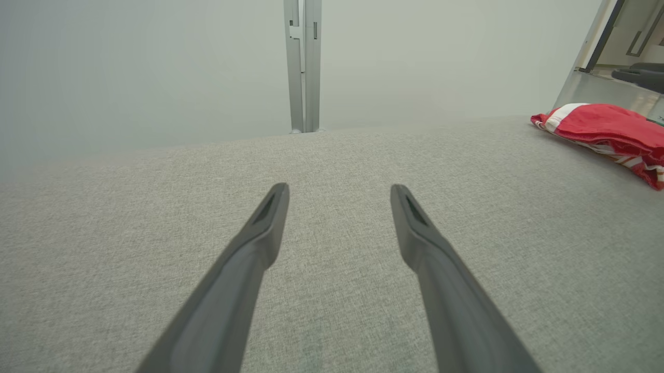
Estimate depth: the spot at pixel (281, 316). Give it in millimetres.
156 mm
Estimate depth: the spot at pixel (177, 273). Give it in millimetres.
176 mm
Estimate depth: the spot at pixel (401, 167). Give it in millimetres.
301 mm
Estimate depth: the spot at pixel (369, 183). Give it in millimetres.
270 mm
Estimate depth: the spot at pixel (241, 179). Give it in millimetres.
271 mm
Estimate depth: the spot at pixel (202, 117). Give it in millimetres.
621 mm
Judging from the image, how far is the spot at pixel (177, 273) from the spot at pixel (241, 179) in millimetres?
116 mm
